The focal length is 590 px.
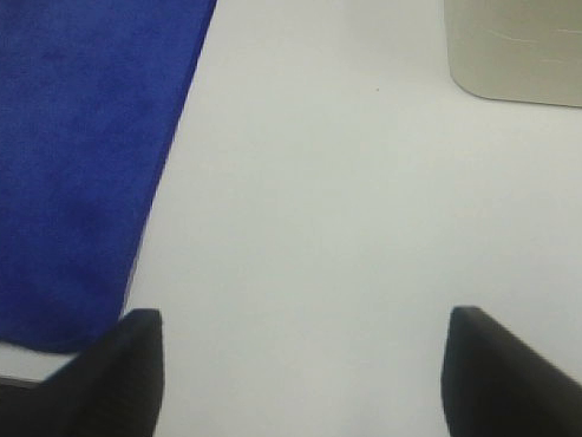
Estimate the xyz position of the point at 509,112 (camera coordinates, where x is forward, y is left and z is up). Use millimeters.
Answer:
(408, -152, 74)

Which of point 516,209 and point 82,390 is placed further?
point 516,209

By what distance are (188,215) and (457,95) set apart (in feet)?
0.68

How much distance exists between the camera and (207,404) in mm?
316

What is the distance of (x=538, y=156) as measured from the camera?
0.39 meters

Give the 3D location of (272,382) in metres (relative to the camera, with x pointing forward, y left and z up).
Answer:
(0.321, 0.010, -0.087)

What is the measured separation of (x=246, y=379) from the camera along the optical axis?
322 mm

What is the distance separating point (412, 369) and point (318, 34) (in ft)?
0.86

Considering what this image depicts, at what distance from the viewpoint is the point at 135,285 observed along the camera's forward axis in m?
0.35

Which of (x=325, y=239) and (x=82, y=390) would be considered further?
(x=325, y=239)

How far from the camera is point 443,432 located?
1.004 ft

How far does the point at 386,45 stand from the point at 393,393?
0.851 feet

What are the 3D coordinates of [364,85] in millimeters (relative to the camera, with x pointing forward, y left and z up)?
(423, -53, 96)

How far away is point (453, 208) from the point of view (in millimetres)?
370

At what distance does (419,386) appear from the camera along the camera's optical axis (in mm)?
317

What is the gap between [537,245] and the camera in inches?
14.02

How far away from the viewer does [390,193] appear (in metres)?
0.38

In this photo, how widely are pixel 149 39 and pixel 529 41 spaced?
0.905 feet

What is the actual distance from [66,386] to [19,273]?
29.9 cm

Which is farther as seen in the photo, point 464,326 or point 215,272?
point 215,272

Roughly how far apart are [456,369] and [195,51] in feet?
1.24
